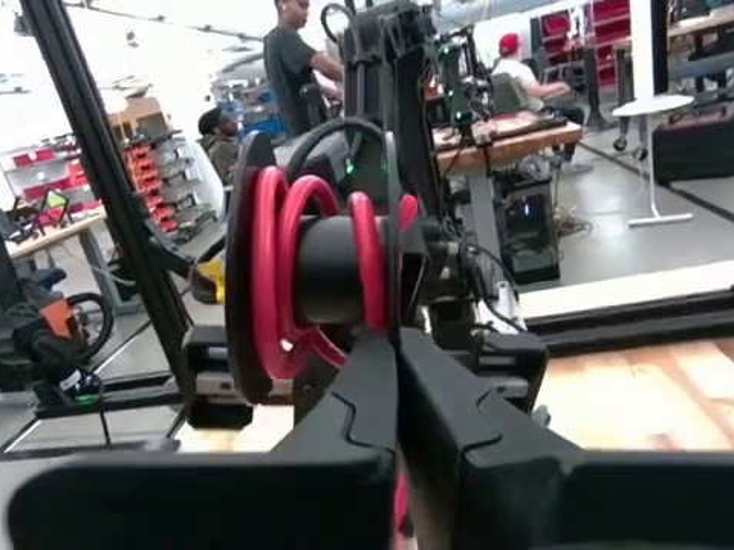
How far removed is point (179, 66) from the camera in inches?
192.87

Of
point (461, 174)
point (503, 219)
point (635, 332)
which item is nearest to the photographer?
point (635, 332)

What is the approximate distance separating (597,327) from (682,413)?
0.507 feet

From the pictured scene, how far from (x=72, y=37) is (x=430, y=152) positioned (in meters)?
0.42

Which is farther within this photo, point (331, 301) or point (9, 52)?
point (9, 52)

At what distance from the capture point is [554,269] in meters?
2.61

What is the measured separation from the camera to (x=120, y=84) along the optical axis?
465.4cm

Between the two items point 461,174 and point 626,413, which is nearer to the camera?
point 626,413

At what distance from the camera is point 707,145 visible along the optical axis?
3.49 m

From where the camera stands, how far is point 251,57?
5.06m

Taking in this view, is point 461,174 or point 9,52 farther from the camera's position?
point 9,52

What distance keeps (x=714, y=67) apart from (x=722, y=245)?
288.7cm

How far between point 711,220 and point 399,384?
3405 mm

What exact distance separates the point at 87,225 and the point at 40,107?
2.21 metres

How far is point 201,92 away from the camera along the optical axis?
5.01 metres

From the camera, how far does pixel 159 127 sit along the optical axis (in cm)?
485.7

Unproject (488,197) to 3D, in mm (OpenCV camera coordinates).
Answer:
(517, -332, 2153)

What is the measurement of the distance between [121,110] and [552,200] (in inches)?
161.41

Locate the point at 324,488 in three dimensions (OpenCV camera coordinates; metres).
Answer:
(-0.003, 0.015, 0.034)

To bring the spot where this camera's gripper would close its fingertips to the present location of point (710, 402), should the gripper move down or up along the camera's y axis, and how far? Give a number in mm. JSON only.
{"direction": "down", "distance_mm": 99}

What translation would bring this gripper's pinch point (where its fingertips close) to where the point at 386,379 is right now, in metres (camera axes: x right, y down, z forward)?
(-0.002, -0.001, -0.031)

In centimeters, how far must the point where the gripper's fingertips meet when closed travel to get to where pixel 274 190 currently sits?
4.9

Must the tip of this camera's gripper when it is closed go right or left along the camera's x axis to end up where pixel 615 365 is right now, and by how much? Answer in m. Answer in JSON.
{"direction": "right", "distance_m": 0.262}

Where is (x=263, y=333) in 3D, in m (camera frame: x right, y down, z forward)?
(-0.025, 0.014, 0.117)

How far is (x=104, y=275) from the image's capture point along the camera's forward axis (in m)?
3.47

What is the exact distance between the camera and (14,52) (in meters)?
4.37

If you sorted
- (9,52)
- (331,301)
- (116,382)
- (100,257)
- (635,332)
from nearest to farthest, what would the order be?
(331,301) → (635,332) → (116,382) → (100,257) → (9,52)
